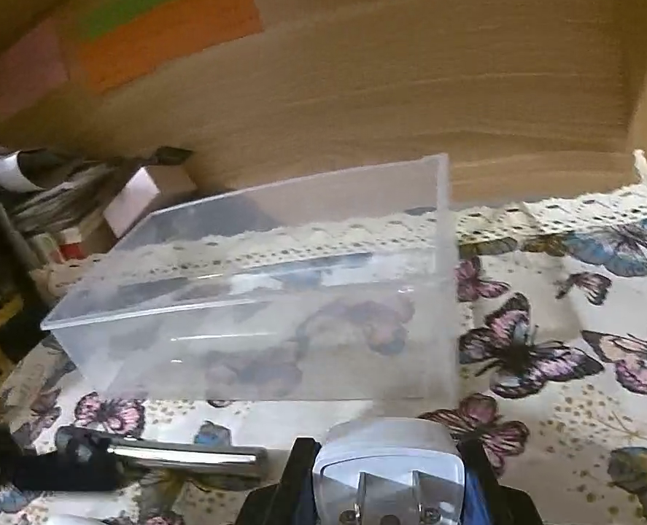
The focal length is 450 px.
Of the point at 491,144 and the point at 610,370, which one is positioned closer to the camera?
the point at 610,370

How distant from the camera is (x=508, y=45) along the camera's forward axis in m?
0.34

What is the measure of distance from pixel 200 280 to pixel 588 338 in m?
0.32

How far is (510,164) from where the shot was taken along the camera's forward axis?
39.0 centimetres

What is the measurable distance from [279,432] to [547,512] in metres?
0.14

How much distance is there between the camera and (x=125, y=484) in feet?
0.71

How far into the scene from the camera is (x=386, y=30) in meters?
0.36

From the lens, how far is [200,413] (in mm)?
251

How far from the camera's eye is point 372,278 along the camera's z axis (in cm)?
32.4

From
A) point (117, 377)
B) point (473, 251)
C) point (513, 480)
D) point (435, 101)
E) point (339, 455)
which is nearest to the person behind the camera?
point (339, 455)

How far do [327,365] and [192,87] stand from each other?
1.095 feet

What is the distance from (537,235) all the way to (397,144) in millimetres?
159

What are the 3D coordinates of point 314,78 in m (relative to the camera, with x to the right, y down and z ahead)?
(-0.012, -0.171, 0.394)

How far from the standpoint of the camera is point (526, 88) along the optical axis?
350 millimetres

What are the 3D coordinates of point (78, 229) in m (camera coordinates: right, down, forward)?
(-0.243, -0.042, 0.402)

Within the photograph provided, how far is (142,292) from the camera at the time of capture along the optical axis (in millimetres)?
398

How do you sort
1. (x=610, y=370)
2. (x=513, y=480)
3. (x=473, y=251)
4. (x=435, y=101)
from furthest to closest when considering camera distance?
(x=435, y=101), (x=473, y=251), (x=610, y=370), (x=513, y=480)

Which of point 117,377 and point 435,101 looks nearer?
point 117,377

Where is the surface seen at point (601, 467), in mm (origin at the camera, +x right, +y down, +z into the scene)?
(114, 81, 146)

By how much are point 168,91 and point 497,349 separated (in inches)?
15.50

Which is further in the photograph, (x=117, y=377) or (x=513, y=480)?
(x=117, y=377)

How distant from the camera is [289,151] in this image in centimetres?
43.5

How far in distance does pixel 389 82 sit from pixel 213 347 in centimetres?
27.9
